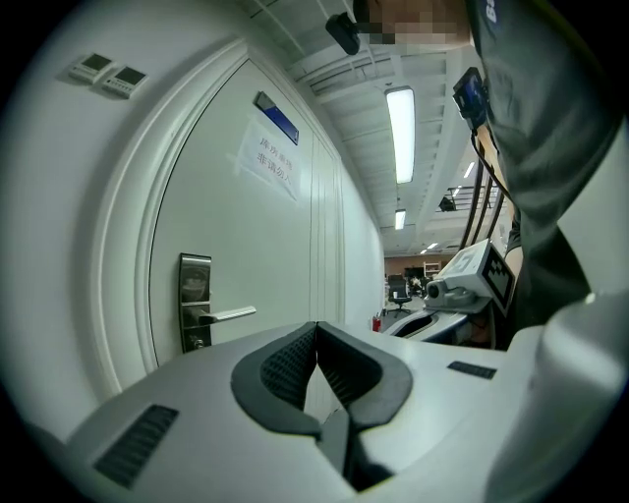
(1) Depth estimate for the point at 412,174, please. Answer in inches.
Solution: 56.5 inches
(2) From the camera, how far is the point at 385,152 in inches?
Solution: 61.8 inches
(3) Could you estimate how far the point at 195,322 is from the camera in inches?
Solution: 9.9 inches
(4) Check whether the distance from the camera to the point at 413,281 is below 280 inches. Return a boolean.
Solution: true
